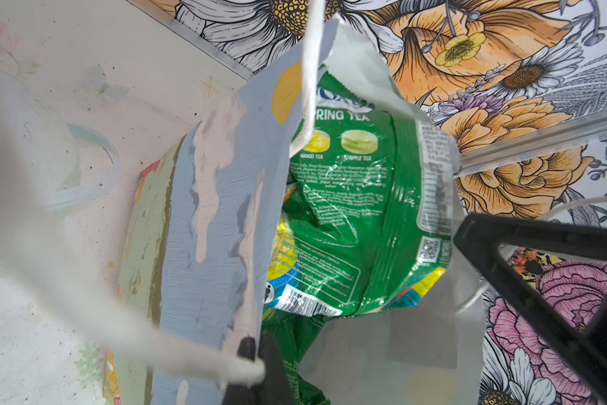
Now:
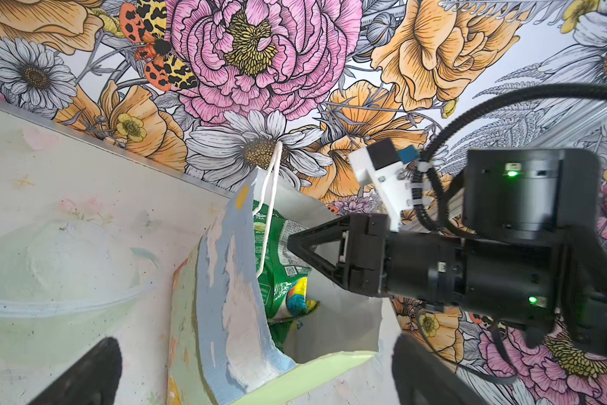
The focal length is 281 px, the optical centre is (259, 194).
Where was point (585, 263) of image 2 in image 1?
moved
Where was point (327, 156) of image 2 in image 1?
[399, 36]
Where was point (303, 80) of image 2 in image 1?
out of view
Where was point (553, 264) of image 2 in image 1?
moved
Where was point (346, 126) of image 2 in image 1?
out of view
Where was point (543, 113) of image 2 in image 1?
out of view
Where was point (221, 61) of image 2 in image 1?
out of view
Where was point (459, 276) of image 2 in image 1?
moved
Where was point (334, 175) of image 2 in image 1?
[396, 70]
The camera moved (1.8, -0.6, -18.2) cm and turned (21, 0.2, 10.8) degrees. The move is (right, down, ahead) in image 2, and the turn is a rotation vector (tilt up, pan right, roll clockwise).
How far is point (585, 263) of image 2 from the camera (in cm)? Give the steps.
In image 1: it moved, so can't triangulate
Estimated depth: about 17.3 cm
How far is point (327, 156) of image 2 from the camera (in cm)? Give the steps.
In image 1: (399, 36)
Lens distortion: small, but non-square pixels can throw off triangulation
Estimated depth: about 66.7 cm
